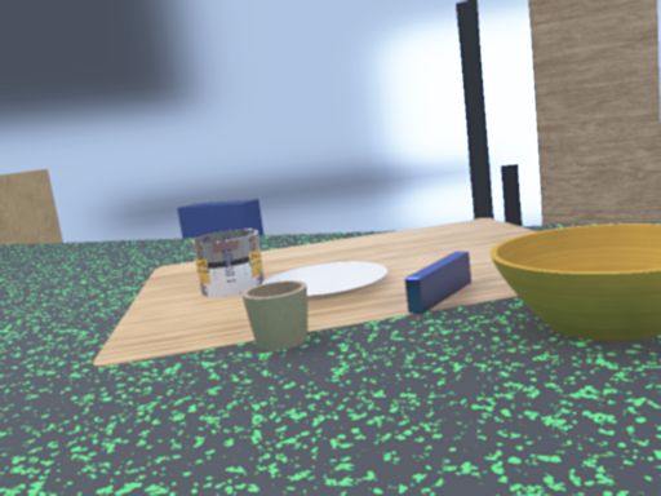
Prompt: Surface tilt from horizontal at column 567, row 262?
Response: ~56 deg

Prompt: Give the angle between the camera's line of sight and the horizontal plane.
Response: ~11 deg

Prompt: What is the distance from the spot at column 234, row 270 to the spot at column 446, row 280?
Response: ~256 mm

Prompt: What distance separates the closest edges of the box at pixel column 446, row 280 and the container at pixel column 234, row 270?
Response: ~228 mm

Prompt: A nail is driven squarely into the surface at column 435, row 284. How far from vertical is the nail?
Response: ~90 deg

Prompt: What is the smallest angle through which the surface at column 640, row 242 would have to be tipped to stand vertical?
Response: ~28 deg

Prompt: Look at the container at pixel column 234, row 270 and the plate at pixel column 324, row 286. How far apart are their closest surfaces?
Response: ~12 mm

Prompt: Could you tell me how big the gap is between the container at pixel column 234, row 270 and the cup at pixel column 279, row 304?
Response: ~168 mm

